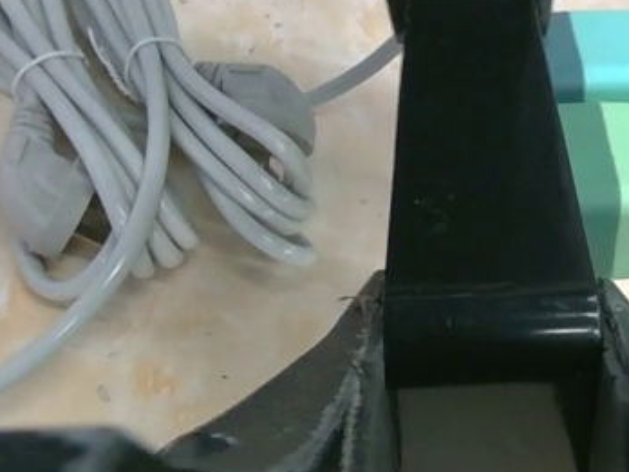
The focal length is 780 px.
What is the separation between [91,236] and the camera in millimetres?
285

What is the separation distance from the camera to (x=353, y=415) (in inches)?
3.39

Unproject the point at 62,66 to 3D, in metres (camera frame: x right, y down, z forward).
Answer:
(-0.087, -0.061, 0.302)

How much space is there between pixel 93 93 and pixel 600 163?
0.649 feet

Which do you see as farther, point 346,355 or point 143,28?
point 143,28

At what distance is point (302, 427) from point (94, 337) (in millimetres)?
210

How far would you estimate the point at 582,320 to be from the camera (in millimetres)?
107

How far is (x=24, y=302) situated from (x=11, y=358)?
26mm

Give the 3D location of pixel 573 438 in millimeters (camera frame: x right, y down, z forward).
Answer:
(39, 31, 116)

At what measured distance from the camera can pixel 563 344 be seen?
0.107 metres

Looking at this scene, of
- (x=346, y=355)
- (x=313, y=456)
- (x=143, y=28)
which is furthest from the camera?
(x=143, y=28)

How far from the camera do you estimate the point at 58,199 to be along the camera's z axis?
0.272 metres

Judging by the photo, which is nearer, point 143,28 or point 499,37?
point 499,37

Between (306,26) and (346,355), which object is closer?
(346,355)

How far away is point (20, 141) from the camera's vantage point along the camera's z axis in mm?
285

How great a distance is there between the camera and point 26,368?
26.2 cm

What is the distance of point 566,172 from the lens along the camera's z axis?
130 mm

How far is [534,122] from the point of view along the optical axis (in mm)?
141

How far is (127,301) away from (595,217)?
18.0 centimetres

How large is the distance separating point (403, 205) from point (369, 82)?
24.2 cm

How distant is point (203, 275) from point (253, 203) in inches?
1.47

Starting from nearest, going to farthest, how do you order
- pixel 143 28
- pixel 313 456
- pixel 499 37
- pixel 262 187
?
pixel 313 456 < pixel 499 37 < pixel 262 187 < pixel 143 28

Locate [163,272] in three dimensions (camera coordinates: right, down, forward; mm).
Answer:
(-51, 12, 296)
